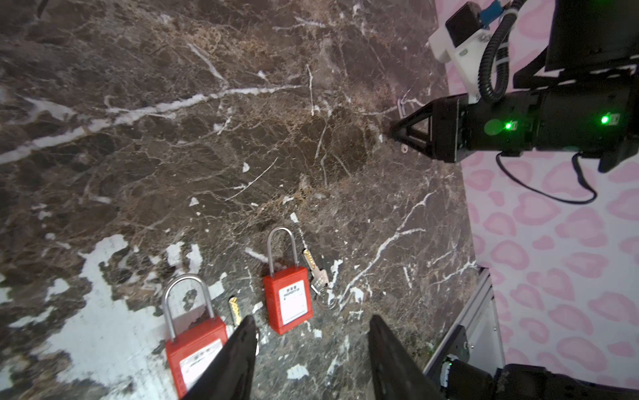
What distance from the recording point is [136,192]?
0.158 m

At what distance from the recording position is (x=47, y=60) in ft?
0.446

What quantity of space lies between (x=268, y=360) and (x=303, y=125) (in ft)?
0.733

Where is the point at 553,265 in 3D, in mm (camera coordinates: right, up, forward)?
(546, -138, 501)

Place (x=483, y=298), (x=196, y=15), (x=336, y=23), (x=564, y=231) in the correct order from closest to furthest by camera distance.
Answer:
(x=196, y=15) → (x=336, y=23) → (x=564, y=231) → (x=483, y=298)

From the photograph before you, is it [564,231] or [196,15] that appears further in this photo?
[564,231]

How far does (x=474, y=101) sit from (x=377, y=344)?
0.270 meters

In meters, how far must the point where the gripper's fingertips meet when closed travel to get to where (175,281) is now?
0.114

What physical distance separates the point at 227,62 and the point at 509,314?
0.811 metres

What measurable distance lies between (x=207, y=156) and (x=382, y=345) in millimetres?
176

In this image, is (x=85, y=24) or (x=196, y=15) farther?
(x=196, y=15)

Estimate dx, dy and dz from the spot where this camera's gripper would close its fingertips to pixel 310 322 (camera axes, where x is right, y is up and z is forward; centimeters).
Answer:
(0.0, -7.2, 14.6)

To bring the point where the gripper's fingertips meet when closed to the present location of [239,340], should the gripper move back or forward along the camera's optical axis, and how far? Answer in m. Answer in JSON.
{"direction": "back", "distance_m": 0.017}

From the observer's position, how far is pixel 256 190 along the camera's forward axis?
212 millimetres

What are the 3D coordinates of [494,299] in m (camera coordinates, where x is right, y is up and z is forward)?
(0.492, -0.249, 0.597)

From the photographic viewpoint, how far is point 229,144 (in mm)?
199

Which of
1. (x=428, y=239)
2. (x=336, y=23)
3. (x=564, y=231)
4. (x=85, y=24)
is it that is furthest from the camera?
(x=564, y=231)

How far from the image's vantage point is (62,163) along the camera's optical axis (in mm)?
137

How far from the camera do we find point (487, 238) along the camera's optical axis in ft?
1.907

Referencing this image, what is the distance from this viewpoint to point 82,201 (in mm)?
141

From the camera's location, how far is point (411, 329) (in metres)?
0.355

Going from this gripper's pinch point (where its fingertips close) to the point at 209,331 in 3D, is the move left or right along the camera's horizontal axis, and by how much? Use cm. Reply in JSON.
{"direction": "left", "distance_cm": 7.3}

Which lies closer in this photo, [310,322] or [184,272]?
[184,272]

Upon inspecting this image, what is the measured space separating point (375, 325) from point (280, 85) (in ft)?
0.734

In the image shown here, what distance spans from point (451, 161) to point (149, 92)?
295 millimetres

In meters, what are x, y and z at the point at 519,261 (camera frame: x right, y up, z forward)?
(0.509, -0.140, 0.545)

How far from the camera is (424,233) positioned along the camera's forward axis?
0.397 meters
